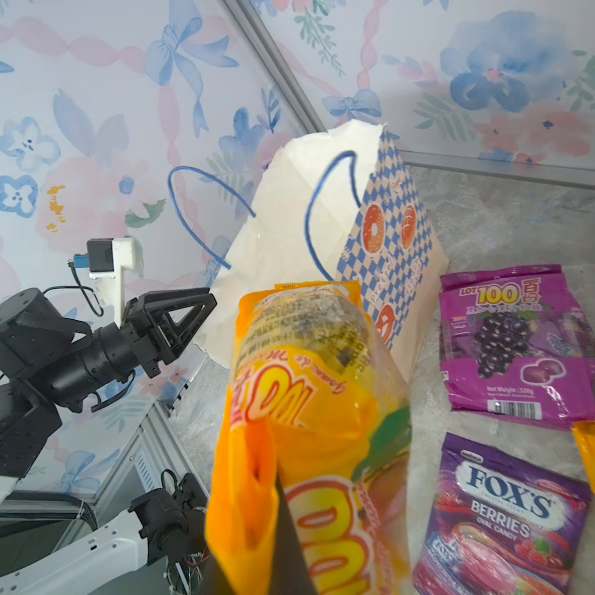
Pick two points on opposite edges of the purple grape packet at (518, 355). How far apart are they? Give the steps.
Actual span ≈ 17.7 cm
Opposite edges: (518, 266), (519, 422)
Span in pixels = √((519 − 518)² + (422 − 266)²) = 156 px
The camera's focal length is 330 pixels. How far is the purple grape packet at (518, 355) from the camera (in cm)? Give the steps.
Distance = focal length × actual span / span in pixels = 330 × 17.7 / 156 = 37.4 cm
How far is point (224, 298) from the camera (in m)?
0.435
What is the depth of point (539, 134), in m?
0.478
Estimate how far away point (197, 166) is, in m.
0.683
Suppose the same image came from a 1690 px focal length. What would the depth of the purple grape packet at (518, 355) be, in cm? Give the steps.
Distance = focal length × actual span / span in pixels = 1690 × 17.7 / 156 = 191.8 cm
